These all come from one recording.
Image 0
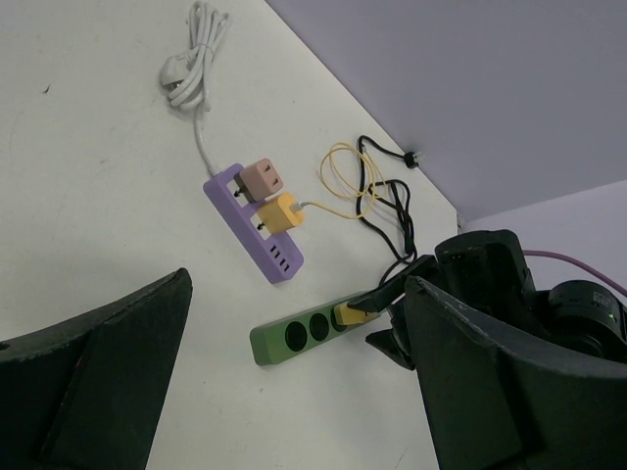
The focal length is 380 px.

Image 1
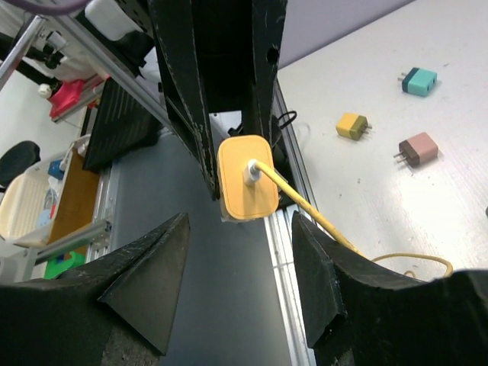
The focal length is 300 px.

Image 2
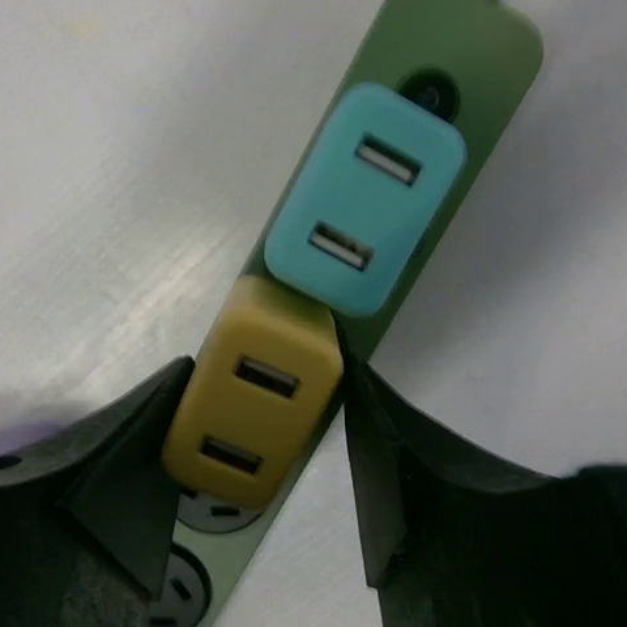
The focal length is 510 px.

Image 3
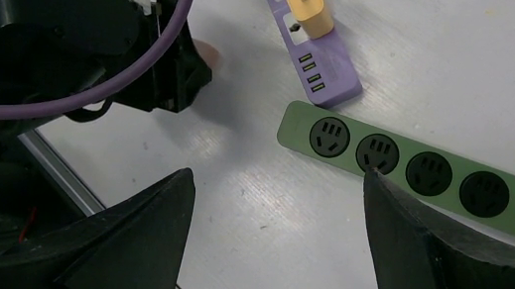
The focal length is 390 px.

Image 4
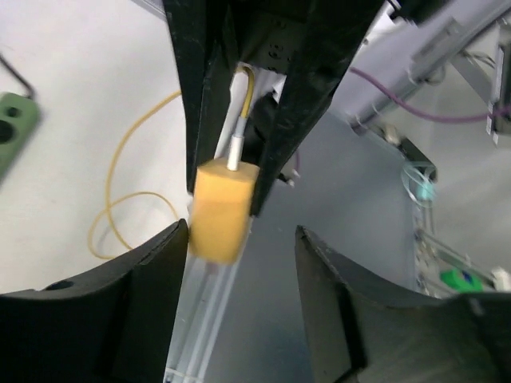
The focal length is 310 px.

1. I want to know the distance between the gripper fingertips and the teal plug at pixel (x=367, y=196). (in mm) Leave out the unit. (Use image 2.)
71
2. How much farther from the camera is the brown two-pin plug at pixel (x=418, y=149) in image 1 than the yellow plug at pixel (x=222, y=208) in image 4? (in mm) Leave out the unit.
335
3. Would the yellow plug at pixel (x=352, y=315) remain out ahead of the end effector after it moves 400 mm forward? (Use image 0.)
no
